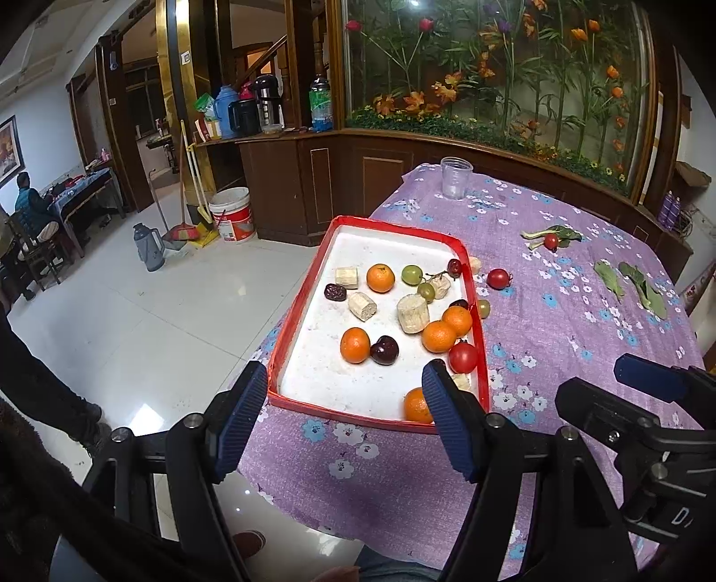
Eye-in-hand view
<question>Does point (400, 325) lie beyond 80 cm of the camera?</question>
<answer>No.</answer>
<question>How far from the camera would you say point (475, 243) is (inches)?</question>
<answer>17.7</answer>
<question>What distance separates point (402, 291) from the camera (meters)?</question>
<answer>0.351</answer>
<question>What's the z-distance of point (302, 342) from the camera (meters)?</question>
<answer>0.294</answer>
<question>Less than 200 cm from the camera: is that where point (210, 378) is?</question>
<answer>Yes.</answer>
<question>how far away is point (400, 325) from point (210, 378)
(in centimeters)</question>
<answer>110.1</answer>
